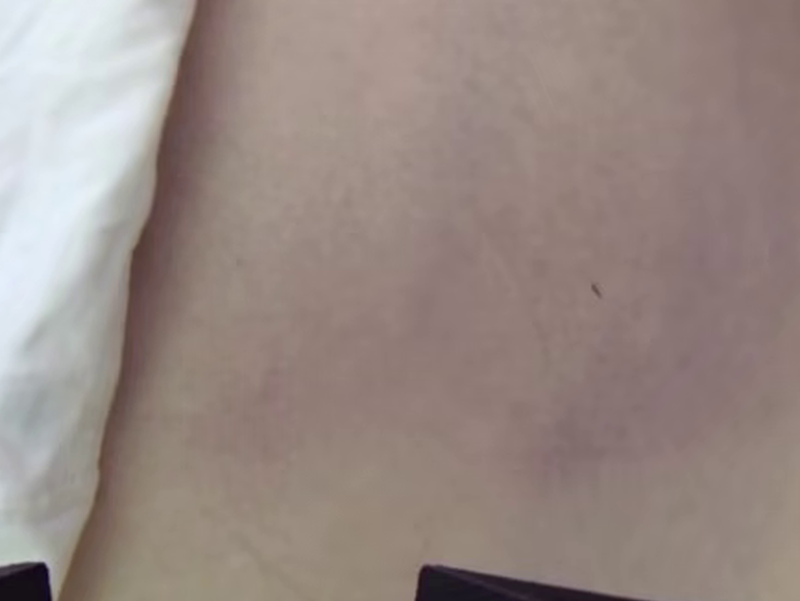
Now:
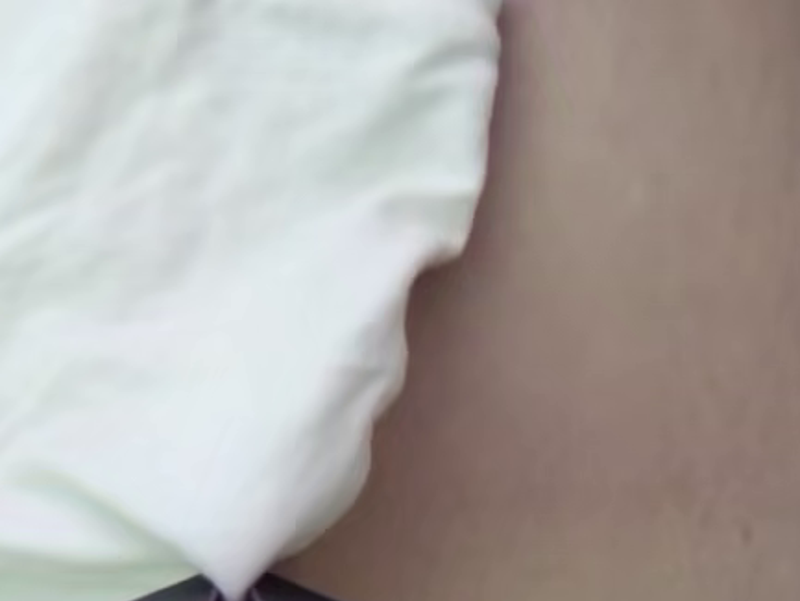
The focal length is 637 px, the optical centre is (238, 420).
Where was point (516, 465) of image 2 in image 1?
[281, 216]
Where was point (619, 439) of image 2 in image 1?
[404, 180]
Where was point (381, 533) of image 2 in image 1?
[141, 308]
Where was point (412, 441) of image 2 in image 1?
[161, 203]
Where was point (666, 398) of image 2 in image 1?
[458, 134]
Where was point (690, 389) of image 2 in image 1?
[488, 124]
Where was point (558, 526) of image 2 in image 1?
[342, 281]
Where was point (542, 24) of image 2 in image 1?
out of view
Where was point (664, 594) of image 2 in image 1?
[489, 359]
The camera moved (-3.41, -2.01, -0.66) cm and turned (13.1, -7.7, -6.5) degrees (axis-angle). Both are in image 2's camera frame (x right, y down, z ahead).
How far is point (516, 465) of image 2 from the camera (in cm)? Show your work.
Same point in image 1: (281, 216)
Lens distortion: too large to triangulate
Depth ≈ 13.3 cm
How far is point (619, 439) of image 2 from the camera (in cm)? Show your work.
Same point in image 1: (404, 180)
Lens distortion: too large to triangulate
Depth ≈ 12.7 cm
